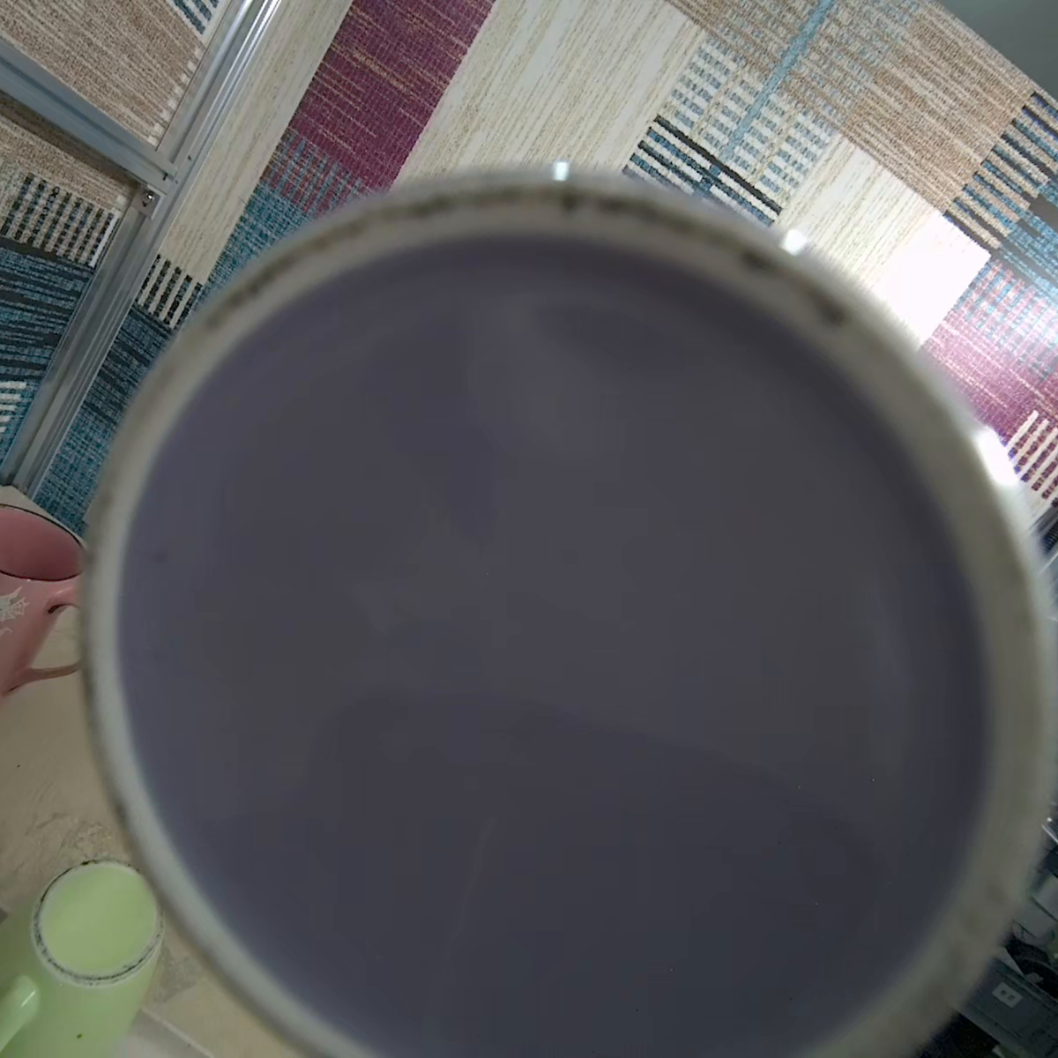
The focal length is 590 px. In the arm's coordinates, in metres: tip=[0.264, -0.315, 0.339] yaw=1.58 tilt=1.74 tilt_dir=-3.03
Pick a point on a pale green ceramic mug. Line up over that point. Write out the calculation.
Pale green ceramic mug: at (45, 997)
Going straight down, the gripper lands: below the image
Offset right in the image ≈ -0.061 m
Offset up in the image ≈ 0.104 m
Image right, in the arm's axes = (cos(yaw), sin(yaw)) = (cos(1.58), sin(1.58)) = (-0.009, 1.000)
Image up, in the arm's axes = (-sin(yaw), cos(yaw)) = (-1.000, -0.009)
Move = offset right × image right + offset up × image up = -0.061 × (-0.009, 1.000) + 0.104 × (-1.000, -0.009) = (-0.103, -0.062) m
Goal = tip + move = (0.264, -0.315) + (-0.103, -0.062) = (0.161, -0.377) m
Distance to move = √((-0.103)² + (-0.062)²) = 0.120 m
Already lined up (within 0.02 m)? 0.120 ≥ 0.02, so no
